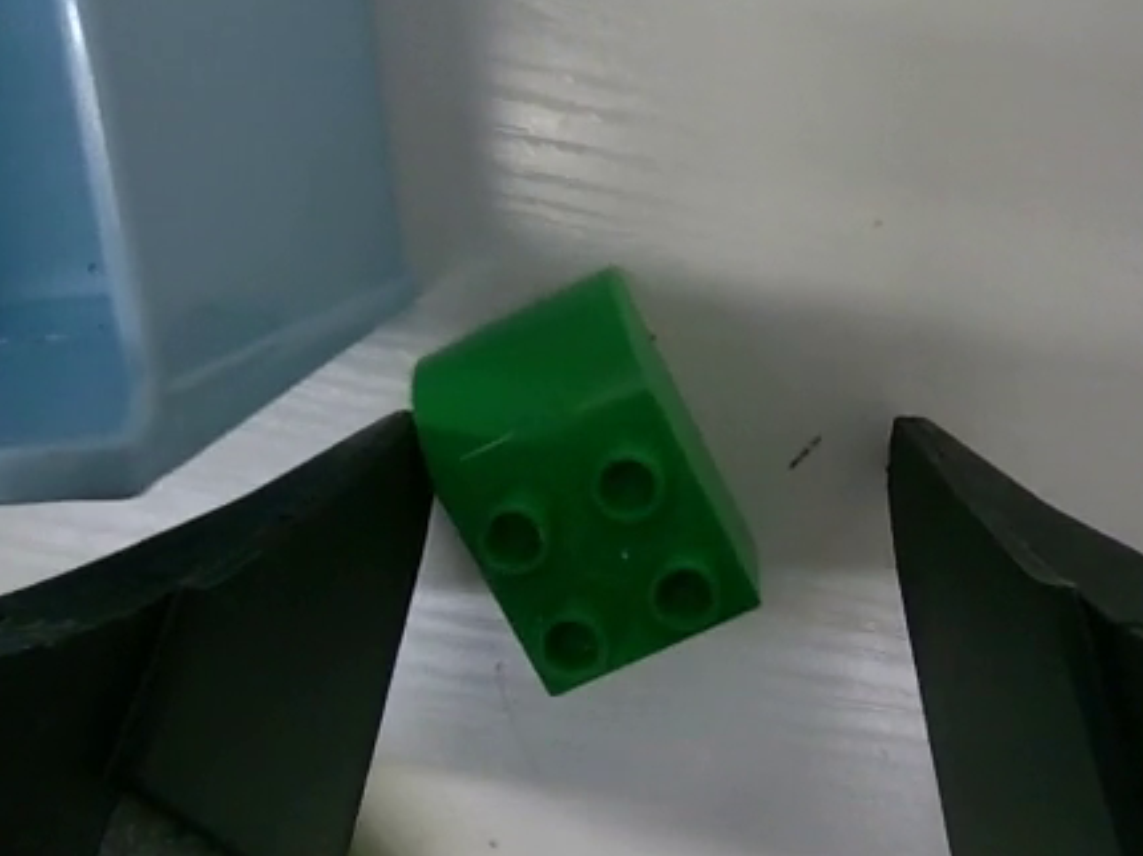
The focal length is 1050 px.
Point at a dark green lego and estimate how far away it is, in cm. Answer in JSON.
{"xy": [575, 474], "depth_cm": 12.6}
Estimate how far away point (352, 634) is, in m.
0.115
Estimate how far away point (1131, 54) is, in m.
0.141
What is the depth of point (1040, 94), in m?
0.142
